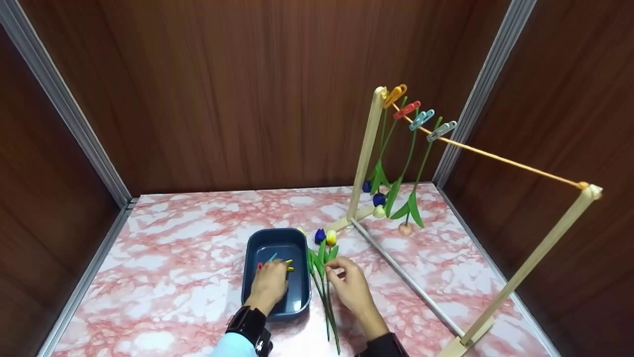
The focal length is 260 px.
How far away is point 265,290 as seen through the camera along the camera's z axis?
0.55 metres

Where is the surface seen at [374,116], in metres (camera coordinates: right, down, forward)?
(0.140, -0.145, 0.589)

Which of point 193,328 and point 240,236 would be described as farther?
point 240,236

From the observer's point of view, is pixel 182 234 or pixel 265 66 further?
pixel 182 234

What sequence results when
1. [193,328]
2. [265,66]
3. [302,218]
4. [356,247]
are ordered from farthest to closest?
[302,218], [356,247], [265,66], [193,328]

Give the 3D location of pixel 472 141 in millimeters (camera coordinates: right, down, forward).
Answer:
(552, -136, 898)

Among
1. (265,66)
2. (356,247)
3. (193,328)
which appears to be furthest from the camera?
(356,247)

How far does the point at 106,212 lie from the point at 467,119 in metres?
1.26

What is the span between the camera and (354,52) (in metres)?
0.71

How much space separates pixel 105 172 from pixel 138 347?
1.805 feet

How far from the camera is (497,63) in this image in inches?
30.01

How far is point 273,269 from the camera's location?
604mm

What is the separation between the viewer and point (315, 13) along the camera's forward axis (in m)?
0.63

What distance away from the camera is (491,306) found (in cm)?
49.3

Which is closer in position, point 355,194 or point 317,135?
point 355,194

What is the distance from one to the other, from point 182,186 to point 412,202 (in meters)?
0.79

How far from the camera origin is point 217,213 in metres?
0.88

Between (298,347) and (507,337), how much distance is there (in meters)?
0.49

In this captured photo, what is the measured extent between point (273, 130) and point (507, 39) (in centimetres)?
71.8

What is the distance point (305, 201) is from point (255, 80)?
16.88 inches

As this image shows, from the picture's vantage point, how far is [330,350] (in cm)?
58.2

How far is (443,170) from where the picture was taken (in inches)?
40.70

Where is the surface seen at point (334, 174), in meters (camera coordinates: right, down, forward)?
(0.085, -0.023, 1.003)
